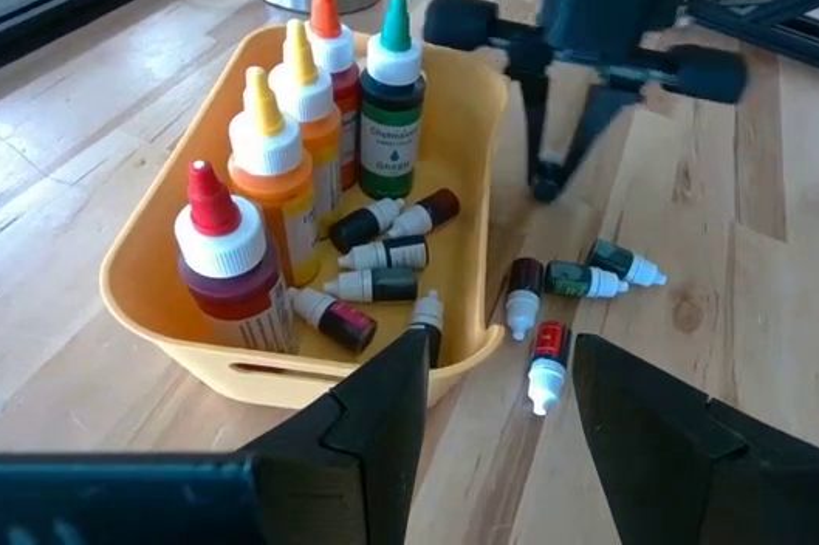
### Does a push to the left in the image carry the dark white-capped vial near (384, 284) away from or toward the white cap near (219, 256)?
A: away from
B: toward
B: toward

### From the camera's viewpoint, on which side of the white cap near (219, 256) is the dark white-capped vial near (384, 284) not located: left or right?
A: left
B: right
A: left

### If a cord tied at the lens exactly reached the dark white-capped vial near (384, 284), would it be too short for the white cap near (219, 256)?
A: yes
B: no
B: no

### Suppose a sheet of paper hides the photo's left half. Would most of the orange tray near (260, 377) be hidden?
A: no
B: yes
B: yes

